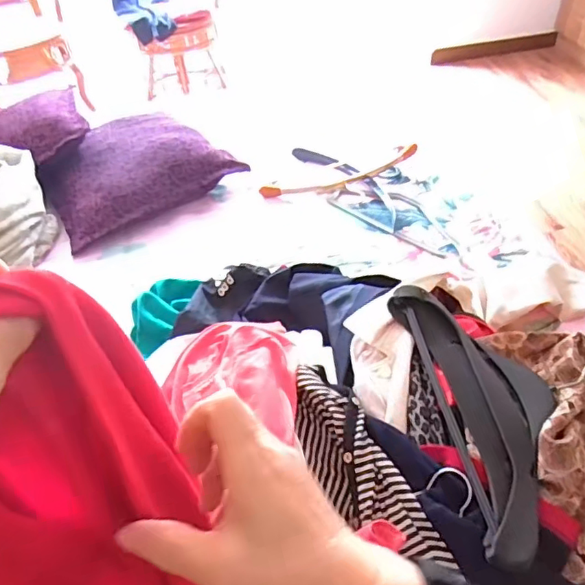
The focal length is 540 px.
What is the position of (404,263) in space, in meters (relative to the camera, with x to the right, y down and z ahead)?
(0.225, -0.059, 1.098)

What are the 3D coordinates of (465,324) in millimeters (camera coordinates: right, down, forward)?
(258, 47, 810)

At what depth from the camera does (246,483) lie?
0.257 meters

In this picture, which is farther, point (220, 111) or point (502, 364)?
point (220, 111)

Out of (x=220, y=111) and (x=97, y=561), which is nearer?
(x=97, y=561)

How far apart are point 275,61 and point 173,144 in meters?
1.620

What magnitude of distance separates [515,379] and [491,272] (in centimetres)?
39.0

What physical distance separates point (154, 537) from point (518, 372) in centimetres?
60.1

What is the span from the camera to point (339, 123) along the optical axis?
2.671 meters

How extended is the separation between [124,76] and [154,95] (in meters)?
0.155

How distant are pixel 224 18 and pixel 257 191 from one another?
1.701m

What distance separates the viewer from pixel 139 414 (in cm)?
27.1

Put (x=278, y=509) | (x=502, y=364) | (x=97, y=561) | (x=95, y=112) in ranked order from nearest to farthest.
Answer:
(x=278, y=509), (x=97, y=561), (x=502, y=364), (x=95, y=112)

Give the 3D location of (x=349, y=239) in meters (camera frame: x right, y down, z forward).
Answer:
(0.121, -0.114, 1.166)

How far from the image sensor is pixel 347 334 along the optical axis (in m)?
0.817

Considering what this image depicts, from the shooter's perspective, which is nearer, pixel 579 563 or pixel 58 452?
pixel 58 452

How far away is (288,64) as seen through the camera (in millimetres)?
2684

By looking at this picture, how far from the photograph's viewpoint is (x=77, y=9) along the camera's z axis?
2.378 meters

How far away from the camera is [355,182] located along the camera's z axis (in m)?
1.273

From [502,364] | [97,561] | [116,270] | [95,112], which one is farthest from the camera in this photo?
[95,112]

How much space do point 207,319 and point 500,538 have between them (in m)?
0.538

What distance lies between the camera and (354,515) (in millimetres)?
671

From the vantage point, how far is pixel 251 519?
9.87 inches
